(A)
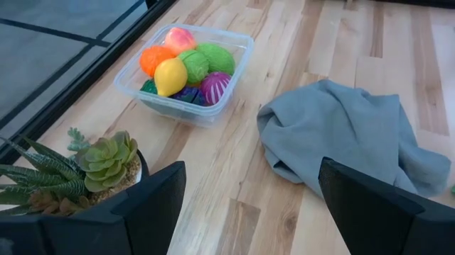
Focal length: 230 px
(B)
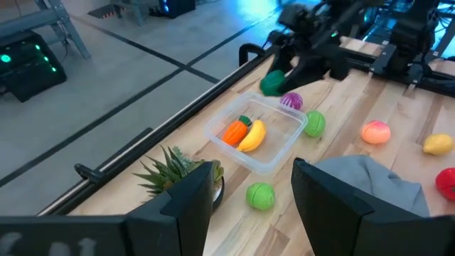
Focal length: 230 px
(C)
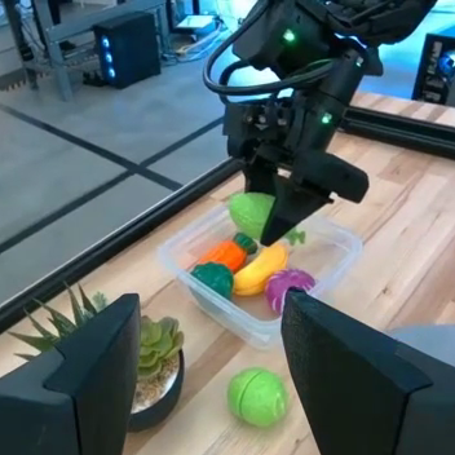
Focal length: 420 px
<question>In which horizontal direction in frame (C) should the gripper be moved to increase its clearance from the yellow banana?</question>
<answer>left</answer>
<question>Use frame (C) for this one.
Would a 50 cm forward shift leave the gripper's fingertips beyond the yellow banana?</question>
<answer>yes</answer>
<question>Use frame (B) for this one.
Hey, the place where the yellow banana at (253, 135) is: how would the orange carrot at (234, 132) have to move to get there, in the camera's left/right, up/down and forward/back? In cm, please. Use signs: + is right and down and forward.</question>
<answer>[4.0, 0.8, -0.7]</answer>
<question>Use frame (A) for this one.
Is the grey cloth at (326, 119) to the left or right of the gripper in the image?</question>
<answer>right</answer>
